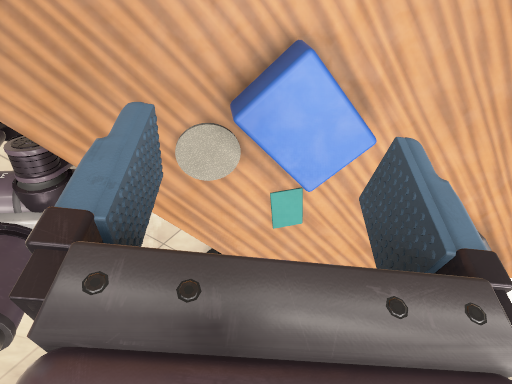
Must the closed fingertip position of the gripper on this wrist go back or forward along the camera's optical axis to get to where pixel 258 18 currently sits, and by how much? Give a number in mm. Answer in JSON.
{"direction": "forward", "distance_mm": 255}

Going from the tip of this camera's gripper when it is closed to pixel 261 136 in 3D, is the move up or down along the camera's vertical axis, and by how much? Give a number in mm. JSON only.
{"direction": "up", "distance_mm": 60}

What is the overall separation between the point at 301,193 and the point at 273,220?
0.254ft

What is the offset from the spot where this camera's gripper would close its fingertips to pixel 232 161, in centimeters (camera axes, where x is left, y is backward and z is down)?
(4.4, -36.8, -3.4)

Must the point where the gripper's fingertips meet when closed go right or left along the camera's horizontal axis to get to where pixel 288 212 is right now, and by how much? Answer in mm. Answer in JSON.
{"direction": "right", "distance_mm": 55}

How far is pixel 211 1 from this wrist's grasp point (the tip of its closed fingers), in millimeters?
321

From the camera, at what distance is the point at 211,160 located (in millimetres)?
491

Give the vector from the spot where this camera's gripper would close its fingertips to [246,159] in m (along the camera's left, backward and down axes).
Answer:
(0.022, -0.377, -0.038)

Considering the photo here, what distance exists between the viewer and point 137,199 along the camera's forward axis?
4.00 inches

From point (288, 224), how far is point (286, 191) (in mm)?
83

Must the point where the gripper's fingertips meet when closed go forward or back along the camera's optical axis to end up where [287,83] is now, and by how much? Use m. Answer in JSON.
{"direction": "forward", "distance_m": 0.249}

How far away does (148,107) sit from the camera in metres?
0.110

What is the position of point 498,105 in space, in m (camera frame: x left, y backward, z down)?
(-0.405, -0.521, -0.144)

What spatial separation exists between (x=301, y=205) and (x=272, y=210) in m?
0.055

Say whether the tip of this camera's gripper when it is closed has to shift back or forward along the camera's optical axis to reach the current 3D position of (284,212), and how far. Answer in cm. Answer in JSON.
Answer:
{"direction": "forward", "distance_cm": 45.7}

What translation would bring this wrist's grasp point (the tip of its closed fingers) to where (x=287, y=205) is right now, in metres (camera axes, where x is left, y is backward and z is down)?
(-0.052, -0.447, 0.039)

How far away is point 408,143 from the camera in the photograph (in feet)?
0.384

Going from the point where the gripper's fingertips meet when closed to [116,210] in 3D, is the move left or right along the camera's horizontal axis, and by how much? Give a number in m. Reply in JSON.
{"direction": "left", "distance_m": 0.044}

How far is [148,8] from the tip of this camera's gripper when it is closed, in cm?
33.0

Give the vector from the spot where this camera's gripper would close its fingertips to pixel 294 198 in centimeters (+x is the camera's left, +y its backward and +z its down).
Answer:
(-6.4, -43.9, 2.6)
